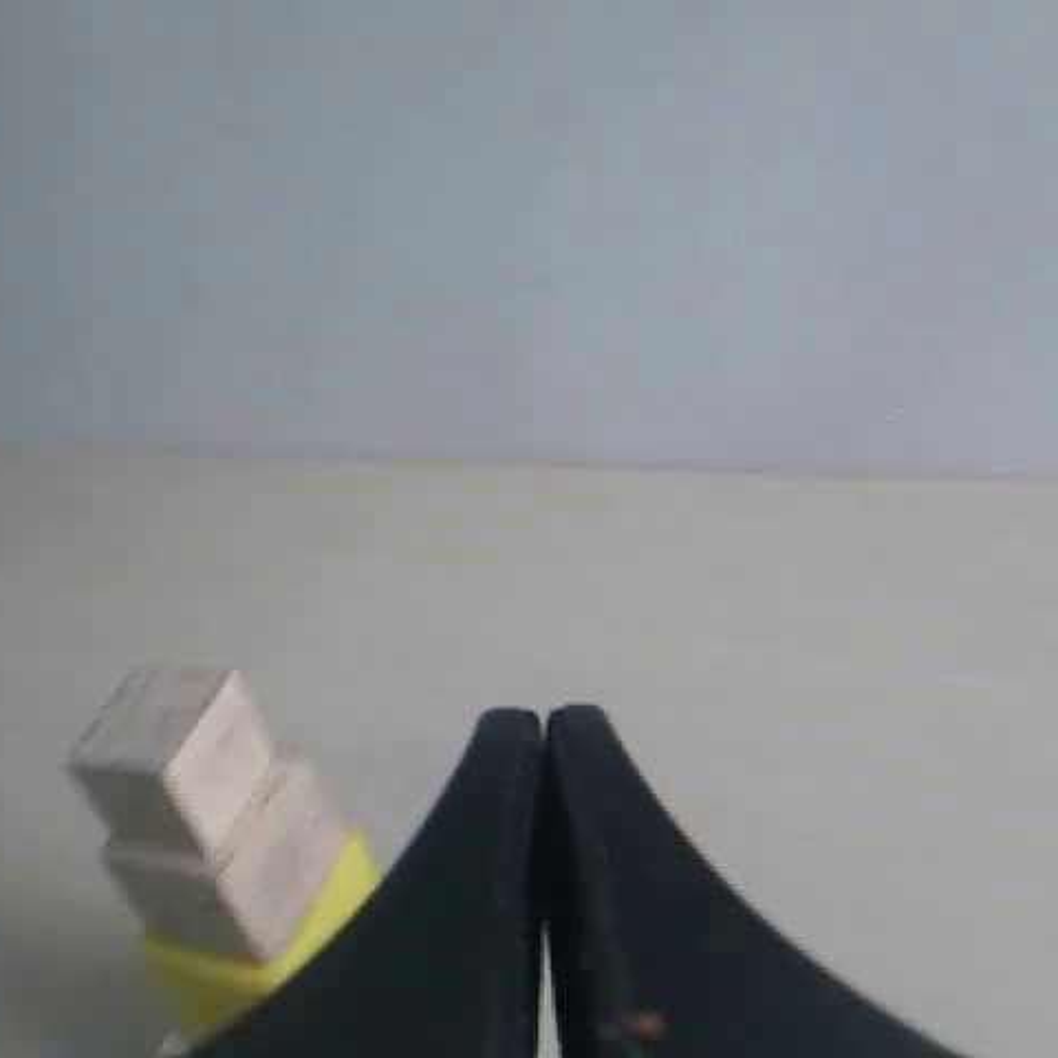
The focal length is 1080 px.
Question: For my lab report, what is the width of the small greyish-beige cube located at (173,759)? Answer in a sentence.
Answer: The true width of the small greyish-beige cube located at (173,759) is 5.5 centimetres.

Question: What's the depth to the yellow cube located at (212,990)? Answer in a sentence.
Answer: In camera coordinates, the yellow cube located at (212,990) has a depth of 37.9 centimetres.

